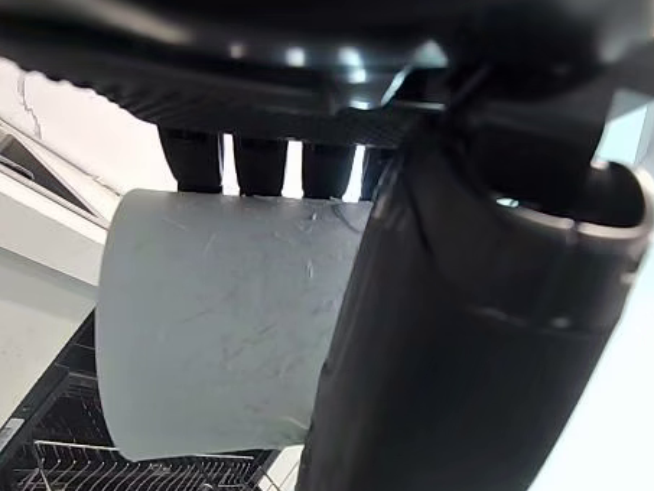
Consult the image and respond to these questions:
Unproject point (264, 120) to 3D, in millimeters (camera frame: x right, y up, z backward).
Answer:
(-11, 22, -78)

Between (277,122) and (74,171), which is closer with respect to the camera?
(277,122)

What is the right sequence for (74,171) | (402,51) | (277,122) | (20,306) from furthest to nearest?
(74,171) → (20,306) → (277,122) → (402,51)

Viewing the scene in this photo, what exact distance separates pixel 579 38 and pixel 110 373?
0.10 meters

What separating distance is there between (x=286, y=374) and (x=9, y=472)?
600 millimetres

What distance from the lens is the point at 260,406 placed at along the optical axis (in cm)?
9.7

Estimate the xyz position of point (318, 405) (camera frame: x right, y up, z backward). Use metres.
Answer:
(-0.002, -0.029, -0.080)

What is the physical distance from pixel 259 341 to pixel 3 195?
13.84 inches

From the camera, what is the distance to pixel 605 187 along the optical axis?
6.0cm

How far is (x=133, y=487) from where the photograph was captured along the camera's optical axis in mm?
675

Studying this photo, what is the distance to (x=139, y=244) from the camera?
0.319 ft

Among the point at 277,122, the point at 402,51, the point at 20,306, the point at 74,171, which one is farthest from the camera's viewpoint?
the point at 74,171

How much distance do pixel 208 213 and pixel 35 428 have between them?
556 millimetres

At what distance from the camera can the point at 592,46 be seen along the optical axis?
52 mm

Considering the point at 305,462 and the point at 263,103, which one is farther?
the point at 305,462

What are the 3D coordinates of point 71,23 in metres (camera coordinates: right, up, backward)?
(-0.029, 0.025, -0.050)

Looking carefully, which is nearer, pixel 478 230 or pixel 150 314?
pixel 478 230

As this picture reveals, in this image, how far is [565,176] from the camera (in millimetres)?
58

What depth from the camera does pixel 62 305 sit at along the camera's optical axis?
0.46 m

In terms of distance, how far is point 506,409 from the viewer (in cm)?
6.1

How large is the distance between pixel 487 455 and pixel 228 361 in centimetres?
5.6

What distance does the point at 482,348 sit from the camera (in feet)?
0.19

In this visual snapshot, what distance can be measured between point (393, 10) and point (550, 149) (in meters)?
0.03
